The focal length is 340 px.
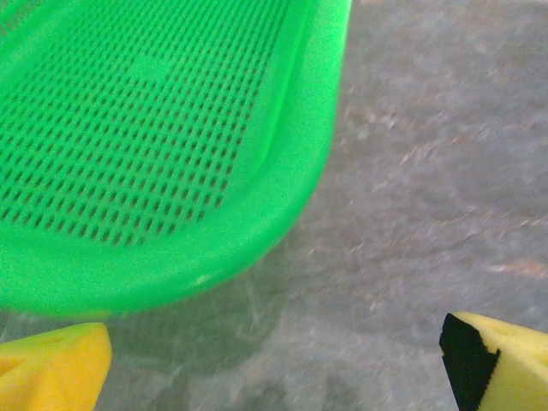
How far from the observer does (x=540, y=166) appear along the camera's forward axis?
0.740 feet

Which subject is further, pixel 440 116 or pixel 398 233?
pixel 440 116

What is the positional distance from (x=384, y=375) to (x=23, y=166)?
0.752 feet

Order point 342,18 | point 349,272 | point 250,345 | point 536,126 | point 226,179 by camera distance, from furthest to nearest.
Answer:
point 536,126
point 226,179
point 349,272
point 250,345
point 342,18

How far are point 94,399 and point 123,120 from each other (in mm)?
181

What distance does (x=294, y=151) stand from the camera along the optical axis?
99 millimetres

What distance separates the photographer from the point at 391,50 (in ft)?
0.943

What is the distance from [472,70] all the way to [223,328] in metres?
0.281

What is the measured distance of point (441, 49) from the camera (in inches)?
11.47

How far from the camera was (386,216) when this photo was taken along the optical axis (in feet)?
0.656

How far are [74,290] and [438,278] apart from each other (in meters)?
0.172

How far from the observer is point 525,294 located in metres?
0.178

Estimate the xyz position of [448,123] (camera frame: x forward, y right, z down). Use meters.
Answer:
(0.243, 0.130, -0.060)

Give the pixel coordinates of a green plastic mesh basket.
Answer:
[291, 171]

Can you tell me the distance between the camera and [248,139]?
21.8 centimetres

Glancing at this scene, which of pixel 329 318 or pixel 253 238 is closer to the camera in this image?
pixel 253 238

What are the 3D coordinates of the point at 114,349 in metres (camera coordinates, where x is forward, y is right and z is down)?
(0.156, -0.072, 0.067)

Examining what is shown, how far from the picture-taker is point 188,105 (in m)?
0.229
